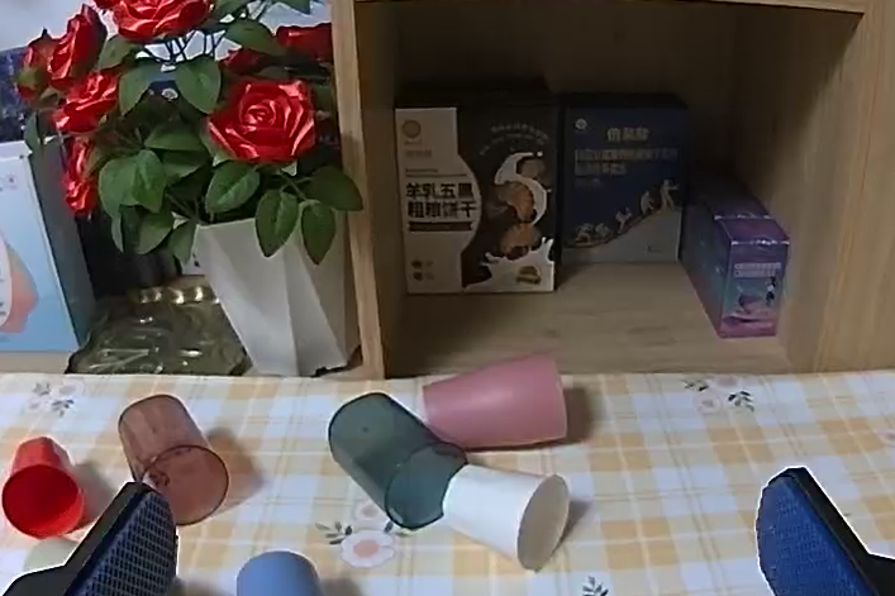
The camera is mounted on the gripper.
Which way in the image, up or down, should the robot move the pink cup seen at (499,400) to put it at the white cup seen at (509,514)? Down
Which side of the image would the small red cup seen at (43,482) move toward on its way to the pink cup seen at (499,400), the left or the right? Right
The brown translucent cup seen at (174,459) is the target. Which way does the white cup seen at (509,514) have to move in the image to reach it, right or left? Left
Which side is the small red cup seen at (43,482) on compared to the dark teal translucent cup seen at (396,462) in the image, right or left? Left
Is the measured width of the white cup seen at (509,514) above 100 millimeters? No
